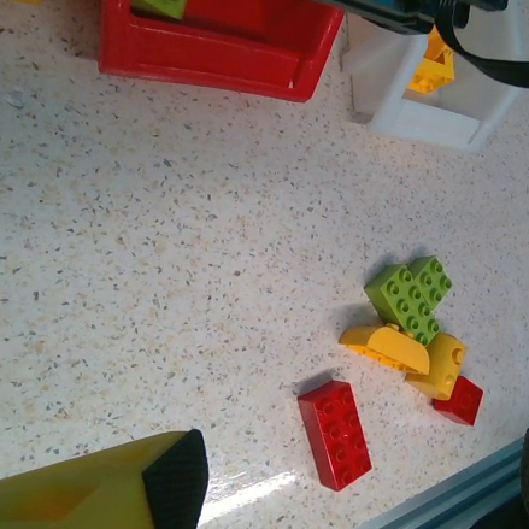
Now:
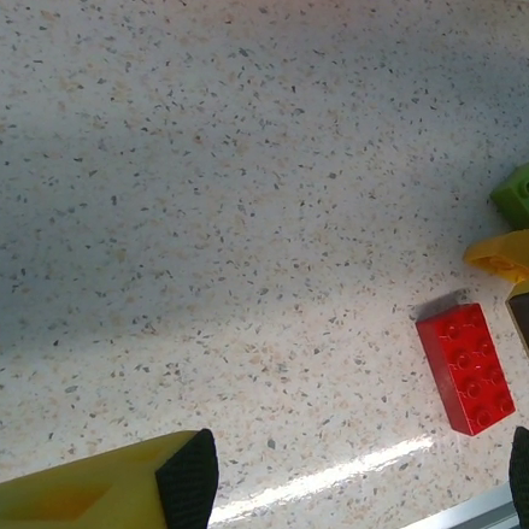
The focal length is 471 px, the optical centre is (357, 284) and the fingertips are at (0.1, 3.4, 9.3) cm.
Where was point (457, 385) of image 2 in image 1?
[328, 450]
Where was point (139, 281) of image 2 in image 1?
[55, 370]
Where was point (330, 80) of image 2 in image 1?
[241, 190]
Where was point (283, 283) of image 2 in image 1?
[188, 368]
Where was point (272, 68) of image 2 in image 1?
[192, 178]
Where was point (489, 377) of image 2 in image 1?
[354, 443]
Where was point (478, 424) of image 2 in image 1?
[342, 482]
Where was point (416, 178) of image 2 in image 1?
[306, 275]
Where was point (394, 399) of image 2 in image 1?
[276, 462]
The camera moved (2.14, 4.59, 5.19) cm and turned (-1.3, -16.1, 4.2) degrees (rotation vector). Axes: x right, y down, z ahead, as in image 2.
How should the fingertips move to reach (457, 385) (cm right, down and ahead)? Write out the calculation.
Match in image 1: (328, 450)
Lens distortion: small
With the camera's turn undone = (328, 450) rotated by (1.3, 16.1, -4.2) degrees = (474, 439)
Parallax in y = 439 − 385 = 54 px
Pixels from centre = 439 − 284 = 155 px
Depth = (focal length × move down − pixels from centre × move ahead) / parallax = (471 × 4.59 − 155 × 5.19) / 54 = (2161.89 − 804.45) / 54 = 1357.44 / 54 = 25.1 cm
Right of the camera = (x − centre x) × depth / focal length = (457 − 357) × 25.1 / 471 = 5.3 cm
Down from the camera = (y − centre y) × depth / focal length = (385 − 284) × 25.1 / 471 = 5.4 cm
From the fingertips = (right, down, depth) − fingertips = (5.3, 5.4, 25.1) − (0.1, 3.4, 9.3) = (5.2, 2.0, 15.8) cm
Between the fingers? no
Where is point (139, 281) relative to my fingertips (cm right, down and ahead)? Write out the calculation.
Match in image 1: (55, 370)
Lens distortion: small
With the camera's turn undone = (55, 370) rotated by (1.3, 16.1, -4.2) degrees = (223, 364)
Parallax in x = 223 − 139 = 84 px
Pixels from centre = 223 − 357 = -134 px
Depth = (focal length × move right − pixels from centre × move ahead) / parallax = (471 × 2.14 − (-134) × 5.19) / 84 = (1007.94 − (-695.46)) / 84 = 1703.4 / 84 = 20.3 cm
Right of the camera ≈ -9.5 cm
Down from the camera ≈ -0.2 cm
From the fingertips = (right, down, depth) − fingertips = (-9.5, -0.2, 20.3) − (0.1, 3.4, 9.3) = (-9.6, -3.6, 11.0) cm
Between the fingers? no
